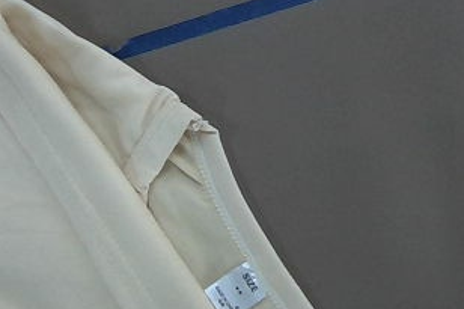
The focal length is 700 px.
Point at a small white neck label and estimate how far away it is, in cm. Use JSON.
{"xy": [238, 291], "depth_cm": 35.2}
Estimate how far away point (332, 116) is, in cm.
35.3
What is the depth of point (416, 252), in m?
0.343
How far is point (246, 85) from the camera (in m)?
0.363
